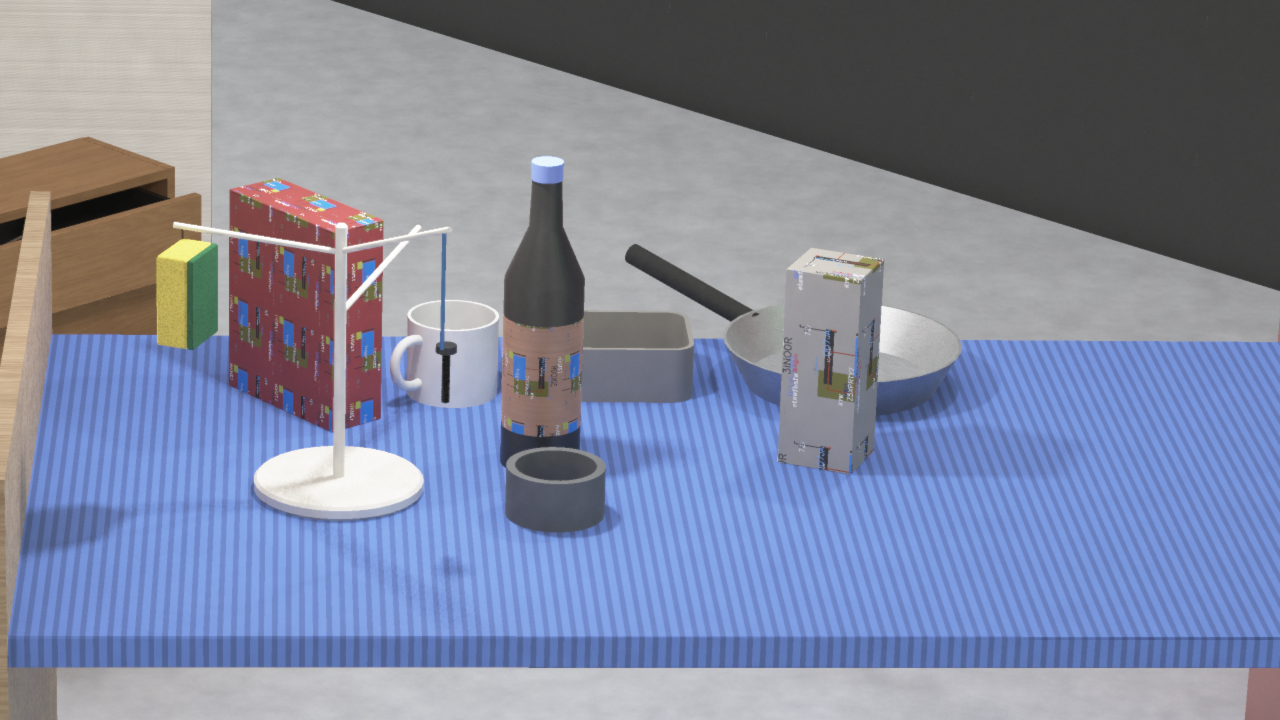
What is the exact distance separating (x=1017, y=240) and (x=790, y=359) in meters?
2.790

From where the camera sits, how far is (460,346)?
4.421 m

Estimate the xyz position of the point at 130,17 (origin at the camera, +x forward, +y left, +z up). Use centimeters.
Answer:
(628.1, 70.9, 47.7)

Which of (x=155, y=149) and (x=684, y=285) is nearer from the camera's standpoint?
(x=684, y=285)

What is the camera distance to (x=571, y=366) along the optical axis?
4256 millimetres

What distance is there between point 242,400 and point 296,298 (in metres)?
0.140

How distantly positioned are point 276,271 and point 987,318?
8.126 ft

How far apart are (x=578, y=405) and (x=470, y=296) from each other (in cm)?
244.3

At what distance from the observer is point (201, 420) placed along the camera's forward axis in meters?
4.388

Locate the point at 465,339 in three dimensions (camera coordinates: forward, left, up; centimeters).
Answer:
(442.0, 17.1, 2.0)

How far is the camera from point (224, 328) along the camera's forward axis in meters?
6.549

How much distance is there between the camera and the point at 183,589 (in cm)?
400.0

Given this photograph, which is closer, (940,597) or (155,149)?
(940,597)

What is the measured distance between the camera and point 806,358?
4288mm

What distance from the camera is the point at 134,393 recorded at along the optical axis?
4.451 m

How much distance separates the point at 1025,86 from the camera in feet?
23.326

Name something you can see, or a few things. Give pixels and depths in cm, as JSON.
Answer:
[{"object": "sponge", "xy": [187, 294], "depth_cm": 407.5}, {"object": "bolt", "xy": [446, 353], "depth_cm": 405.8}]

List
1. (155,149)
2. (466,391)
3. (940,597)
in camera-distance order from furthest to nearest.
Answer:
1. (155,149)
2. (466,391)
3. (940,597)
